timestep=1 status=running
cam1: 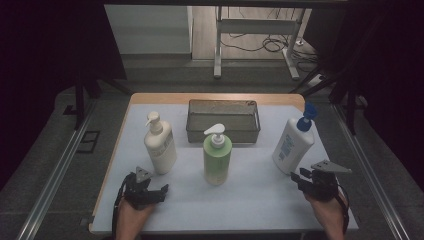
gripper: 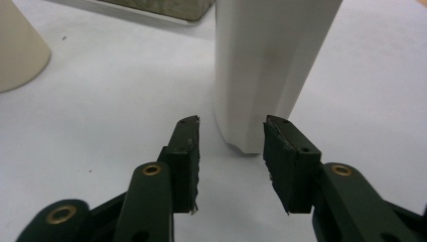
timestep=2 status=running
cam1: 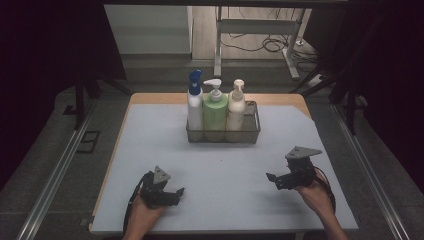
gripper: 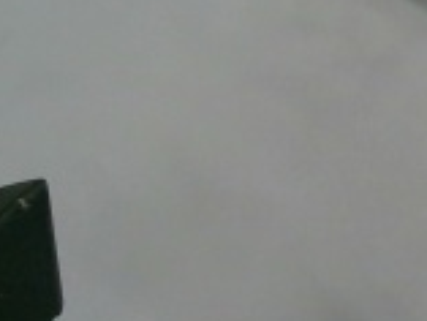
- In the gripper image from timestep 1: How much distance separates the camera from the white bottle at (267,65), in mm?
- approx. 105mm
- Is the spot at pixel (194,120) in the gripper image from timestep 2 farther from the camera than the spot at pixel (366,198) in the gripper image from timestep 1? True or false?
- true
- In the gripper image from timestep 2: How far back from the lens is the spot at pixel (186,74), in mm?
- approx. 200mm
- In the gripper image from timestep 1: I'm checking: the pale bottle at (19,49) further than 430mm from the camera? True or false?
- false
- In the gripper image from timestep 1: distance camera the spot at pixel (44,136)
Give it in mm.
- approx. 179mm
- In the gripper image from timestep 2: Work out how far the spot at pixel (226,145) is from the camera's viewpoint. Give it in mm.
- approx. 185mm
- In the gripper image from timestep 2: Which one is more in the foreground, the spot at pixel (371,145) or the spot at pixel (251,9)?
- the spot at pixel (371,145)
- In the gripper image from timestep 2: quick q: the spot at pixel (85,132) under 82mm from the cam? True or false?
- false
